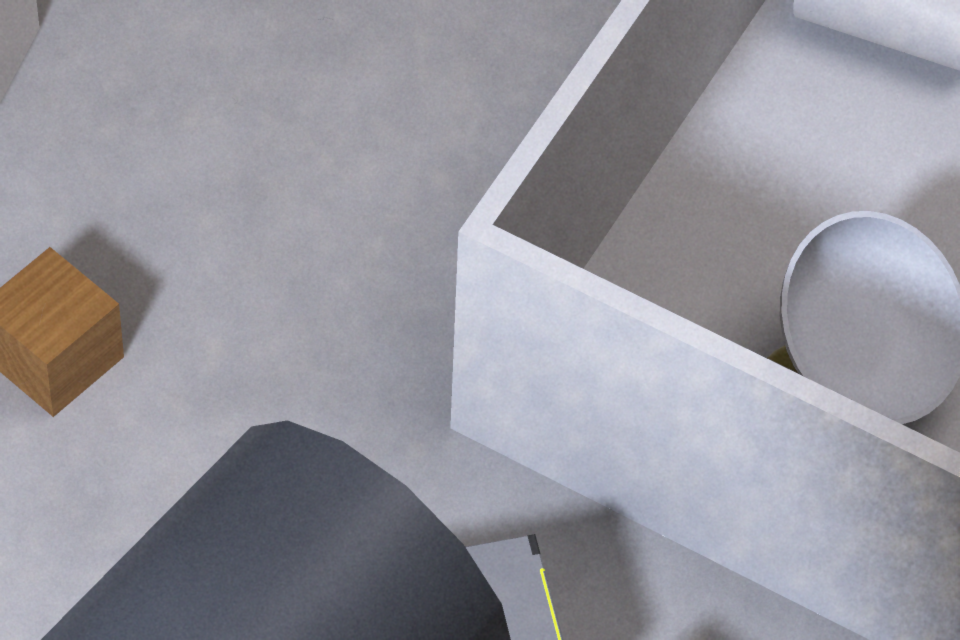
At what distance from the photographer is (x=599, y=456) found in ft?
5.98

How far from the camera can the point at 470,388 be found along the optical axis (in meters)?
1.84

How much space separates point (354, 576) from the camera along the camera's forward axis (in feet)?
3.68

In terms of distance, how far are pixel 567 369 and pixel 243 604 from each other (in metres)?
0.68

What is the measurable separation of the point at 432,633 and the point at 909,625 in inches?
27.36

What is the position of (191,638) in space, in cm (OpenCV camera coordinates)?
(-8.3, 9.1, 110.5)

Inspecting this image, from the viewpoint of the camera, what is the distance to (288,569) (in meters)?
1.12

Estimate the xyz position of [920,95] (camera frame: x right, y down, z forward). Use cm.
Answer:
(22.8, -11.6, 199.2)

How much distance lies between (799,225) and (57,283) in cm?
37.7

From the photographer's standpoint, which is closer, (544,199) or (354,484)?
(354,484)

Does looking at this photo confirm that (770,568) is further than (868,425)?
Yes

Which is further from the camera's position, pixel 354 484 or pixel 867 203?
pixel 867 203

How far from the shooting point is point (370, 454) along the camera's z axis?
1.87m

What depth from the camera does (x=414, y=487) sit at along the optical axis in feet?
6.10

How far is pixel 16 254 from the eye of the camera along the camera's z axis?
192.6cm

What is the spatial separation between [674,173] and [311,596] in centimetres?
87.3

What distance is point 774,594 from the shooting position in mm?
1832
